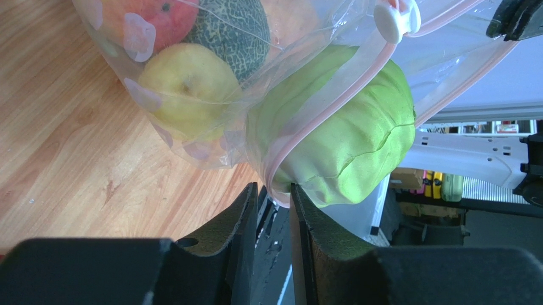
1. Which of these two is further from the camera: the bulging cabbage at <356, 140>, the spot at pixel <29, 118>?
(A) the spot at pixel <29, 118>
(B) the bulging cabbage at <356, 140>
(A) the spot at pixel <29, 118>
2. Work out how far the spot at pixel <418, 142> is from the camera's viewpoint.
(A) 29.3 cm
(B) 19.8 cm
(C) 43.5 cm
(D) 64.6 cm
(C) 43.5 cm
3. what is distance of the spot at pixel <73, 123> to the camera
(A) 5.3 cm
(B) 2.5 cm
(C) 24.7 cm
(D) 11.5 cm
(C) 24.7 cm
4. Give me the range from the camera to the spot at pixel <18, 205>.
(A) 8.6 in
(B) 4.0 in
(A) 8.6 in
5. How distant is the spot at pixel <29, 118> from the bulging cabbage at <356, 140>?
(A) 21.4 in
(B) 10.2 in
(B) 10.2 in
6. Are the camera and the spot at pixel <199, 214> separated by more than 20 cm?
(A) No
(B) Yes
(B) Yes
